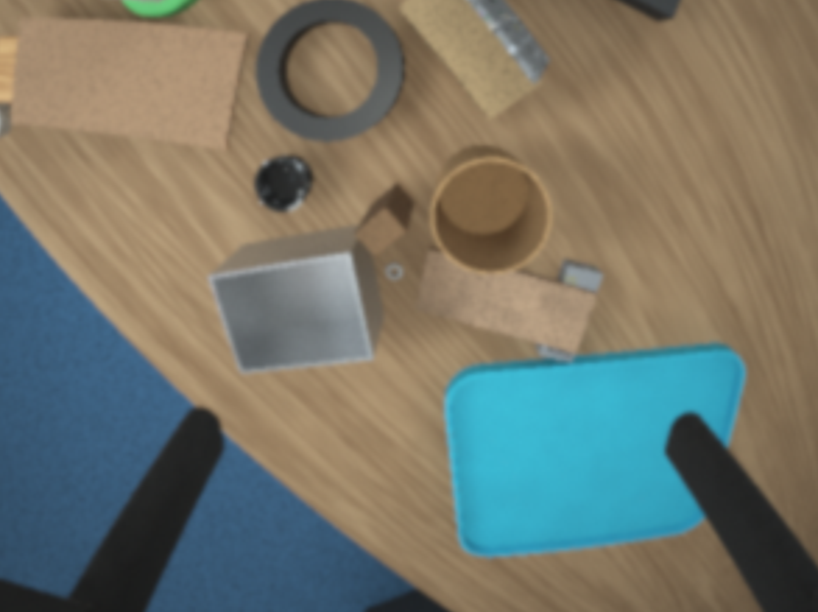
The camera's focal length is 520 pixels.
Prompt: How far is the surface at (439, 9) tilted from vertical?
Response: 90°

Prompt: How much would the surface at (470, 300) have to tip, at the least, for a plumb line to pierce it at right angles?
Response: 10°

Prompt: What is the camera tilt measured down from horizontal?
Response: 65°

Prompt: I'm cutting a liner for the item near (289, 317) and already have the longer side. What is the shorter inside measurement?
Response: 3 inches

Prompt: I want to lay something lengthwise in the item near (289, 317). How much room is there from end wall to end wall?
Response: 4 inches

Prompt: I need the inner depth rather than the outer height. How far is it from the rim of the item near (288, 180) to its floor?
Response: 1 inch

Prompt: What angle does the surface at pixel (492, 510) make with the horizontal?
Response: 0°

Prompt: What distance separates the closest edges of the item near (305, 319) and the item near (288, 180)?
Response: 1 inch

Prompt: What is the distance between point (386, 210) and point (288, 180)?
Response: 5 inches

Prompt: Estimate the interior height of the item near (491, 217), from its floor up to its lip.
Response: 3 inches

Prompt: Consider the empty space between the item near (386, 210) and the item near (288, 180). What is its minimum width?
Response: 2 inches

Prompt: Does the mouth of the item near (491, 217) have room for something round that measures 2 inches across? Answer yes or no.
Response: yes

